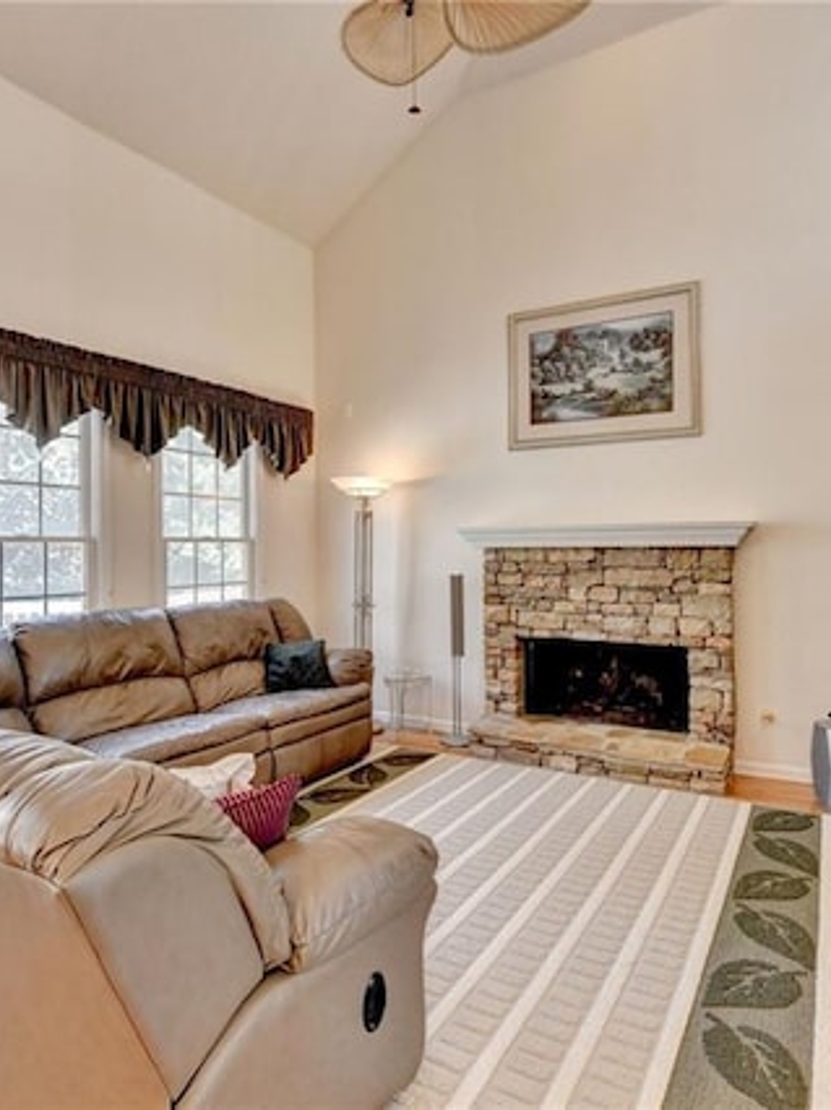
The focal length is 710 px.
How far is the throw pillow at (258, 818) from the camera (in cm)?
148.3
